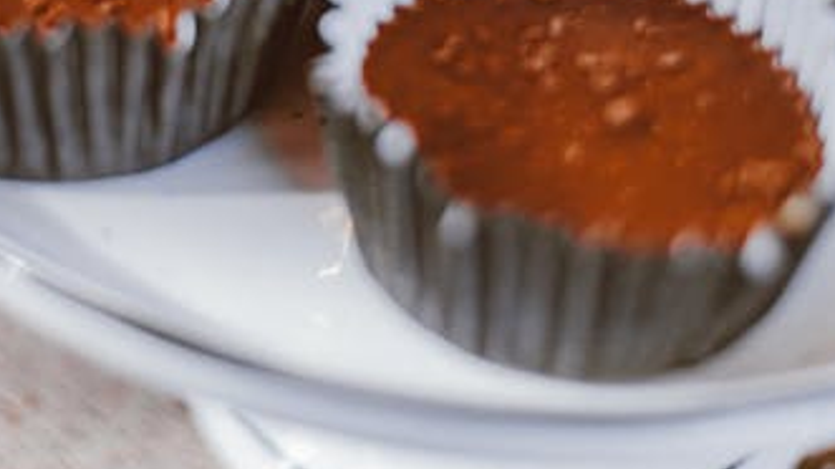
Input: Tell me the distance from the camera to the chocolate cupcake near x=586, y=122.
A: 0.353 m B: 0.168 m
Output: A: 0.353 m
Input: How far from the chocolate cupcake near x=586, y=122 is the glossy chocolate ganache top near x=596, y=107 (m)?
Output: 0.004 m.
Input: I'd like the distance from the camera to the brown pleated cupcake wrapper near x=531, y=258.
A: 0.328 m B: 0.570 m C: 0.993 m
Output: A: 0.328 m
